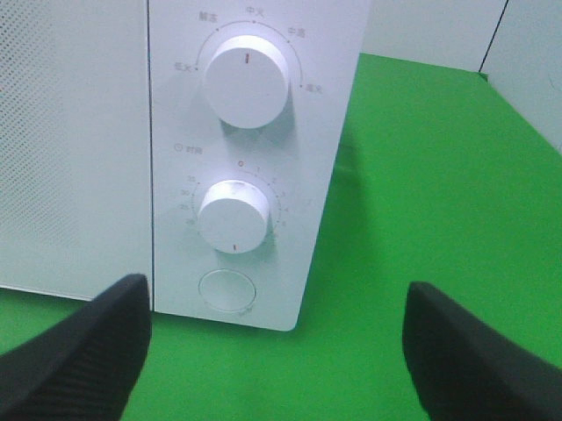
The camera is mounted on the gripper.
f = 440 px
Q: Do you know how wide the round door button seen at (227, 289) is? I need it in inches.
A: 1.3 in
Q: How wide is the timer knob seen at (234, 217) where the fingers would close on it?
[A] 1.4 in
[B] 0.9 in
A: A
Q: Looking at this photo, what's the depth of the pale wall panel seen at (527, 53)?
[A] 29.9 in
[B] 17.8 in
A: A
